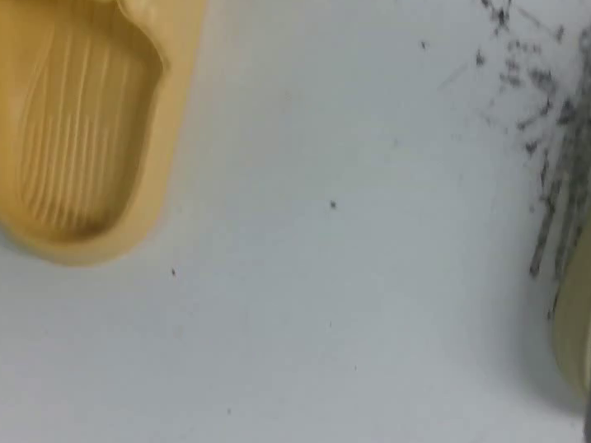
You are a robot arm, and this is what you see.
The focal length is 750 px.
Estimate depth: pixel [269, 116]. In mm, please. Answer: Close to 368 millimeters.
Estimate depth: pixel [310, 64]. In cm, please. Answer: It's roughly 36.4 centimeters from the lens.
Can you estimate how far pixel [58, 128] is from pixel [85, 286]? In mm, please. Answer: approx 81 millimeters
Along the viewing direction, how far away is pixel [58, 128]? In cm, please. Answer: 35.9 centimeters from the camera.
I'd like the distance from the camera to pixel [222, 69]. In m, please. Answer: Approximately 0.372 meters.
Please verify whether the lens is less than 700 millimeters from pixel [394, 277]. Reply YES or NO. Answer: YES.
